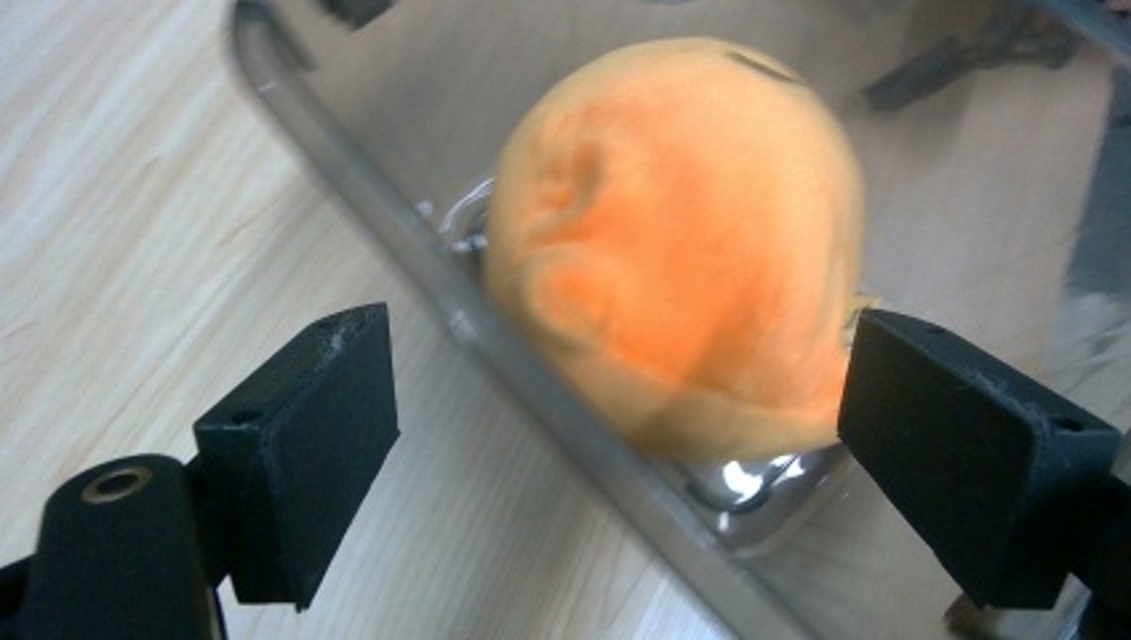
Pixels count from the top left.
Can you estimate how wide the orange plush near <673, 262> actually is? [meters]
About 0.100 meters, judging by the image.
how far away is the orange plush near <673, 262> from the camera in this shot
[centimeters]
13.8 centimeters, roughly.
